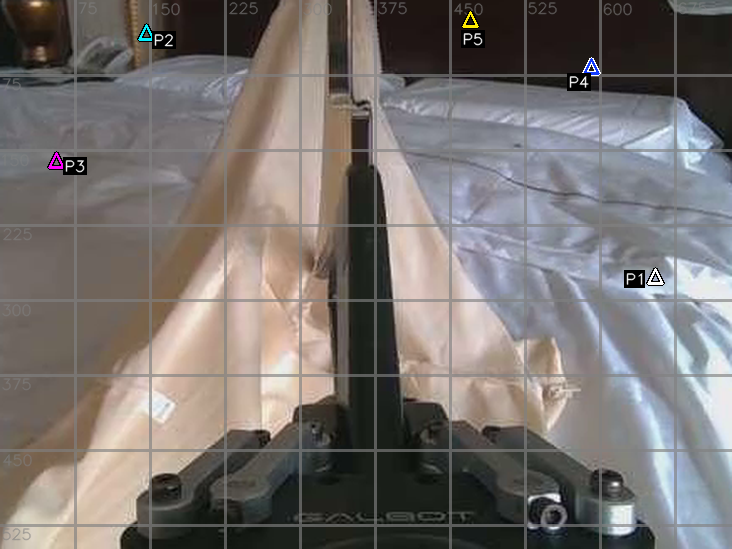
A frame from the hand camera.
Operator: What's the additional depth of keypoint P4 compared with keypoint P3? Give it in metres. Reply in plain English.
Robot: Around 0.54 m deeper.
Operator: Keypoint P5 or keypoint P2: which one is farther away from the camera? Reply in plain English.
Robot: My answer is keypoint P2.
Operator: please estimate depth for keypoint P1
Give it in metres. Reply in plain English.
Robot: Keypoint P1 sits about 0.74 m away.
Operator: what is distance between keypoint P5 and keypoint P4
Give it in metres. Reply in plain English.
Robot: About 0.35 m.
